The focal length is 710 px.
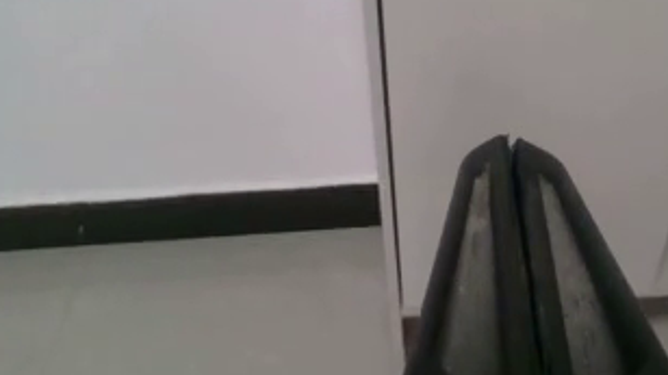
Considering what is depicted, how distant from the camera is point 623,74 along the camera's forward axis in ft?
1.431

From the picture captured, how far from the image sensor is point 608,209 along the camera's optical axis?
0.513 metres

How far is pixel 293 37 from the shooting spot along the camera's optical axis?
710 mm

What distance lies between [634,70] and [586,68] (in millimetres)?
32

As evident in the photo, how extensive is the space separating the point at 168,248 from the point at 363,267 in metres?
0.235

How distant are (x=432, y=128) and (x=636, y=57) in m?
0.138

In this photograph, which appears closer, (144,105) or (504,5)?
(504,5)

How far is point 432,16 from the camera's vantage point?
1.349 feet

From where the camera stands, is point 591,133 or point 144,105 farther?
point 144,105

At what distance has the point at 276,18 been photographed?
27.50 inches

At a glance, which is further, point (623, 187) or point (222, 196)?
point (222, 196)

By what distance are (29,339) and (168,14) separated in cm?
38.0

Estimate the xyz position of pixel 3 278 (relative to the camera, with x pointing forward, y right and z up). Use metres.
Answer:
(0.879, -0.370, -0.104)

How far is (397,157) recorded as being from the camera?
47.9 cm

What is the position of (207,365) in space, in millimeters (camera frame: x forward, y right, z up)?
(759, -127, -182)

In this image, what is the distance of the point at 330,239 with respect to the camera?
856mm

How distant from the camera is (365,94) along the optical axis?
2.462 feet

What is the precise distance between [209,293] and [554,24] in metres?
0.535

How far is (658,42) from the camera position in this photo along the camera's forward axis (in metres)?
0.420

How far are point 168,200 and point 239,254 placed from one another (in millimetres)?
100

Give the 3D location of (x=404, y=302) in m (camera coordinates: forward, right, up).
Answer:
(0.586, 0.059, -0.095)
